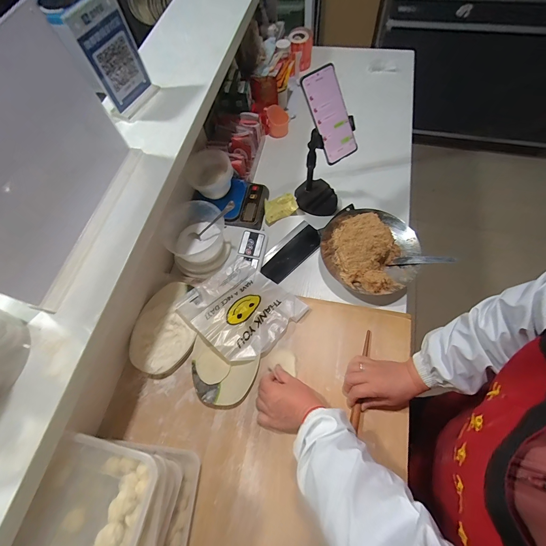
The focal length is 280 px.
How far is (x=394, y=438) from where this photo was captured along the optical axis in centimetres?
51.9

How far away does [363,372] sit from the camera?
52.1cm

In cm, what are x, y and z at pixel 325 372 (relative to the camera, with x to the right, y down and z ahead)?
(10.7, 20.4, 57.2)

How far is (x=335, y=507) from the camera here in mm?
331

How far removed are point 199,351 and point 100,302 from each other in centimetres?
25.4

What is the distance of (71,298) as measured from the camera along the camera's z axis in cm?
38.6

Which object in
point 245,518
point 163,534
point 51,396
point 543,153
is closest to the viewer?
point 51,396

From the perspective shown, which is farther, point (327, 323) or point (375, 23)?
point (375, 23)

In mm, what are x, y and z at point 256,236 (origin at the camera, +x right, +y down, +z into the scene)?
(-42, -94, 730)

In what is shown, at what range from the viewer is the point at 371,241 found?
0.623 meters

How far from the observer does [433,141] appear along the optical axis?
1870 millimetres

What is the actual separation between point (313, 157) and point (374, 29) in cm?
216.0

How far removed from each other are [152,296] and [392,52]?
1185 mm

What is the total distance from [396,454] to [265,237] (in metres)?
0.536

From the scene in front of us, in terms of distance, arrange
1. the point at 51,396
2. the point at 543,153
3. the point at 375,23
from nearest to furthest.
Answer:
1. the point at 51,396
2. the point at 543,153
3. the point at 375,23

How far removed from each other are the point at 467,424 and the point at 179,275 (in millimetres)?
617

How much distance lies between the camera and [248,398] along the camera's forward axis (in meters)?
0.558

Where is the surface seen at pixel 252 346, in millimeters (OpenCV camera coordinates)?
(-42, 152, 578)

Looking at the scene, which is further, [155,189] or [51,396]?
[155,189]

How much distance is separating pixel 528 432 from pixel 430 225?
6.328 feet

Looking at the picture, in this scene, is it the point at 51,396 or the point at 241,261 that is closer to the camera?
the point at 51,396

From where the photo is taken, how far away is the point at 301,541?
0.461 m

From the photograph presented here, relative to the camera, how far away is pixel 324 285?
675 mm
